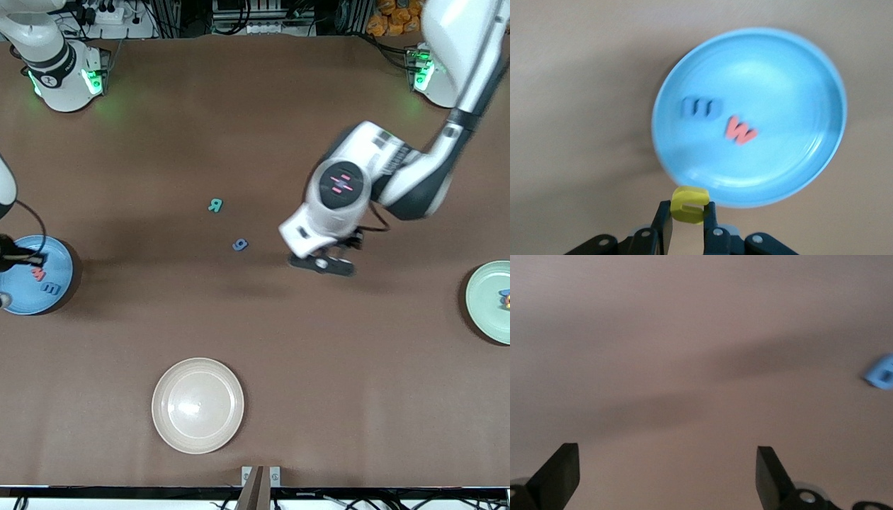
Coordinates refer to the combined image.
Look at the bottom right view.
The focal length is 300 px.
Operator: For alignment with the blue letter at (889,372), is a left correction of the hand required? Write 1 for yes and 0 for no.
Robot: 0
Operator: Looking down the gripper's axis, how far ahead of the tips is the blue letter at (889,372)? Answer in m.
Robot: 0.101
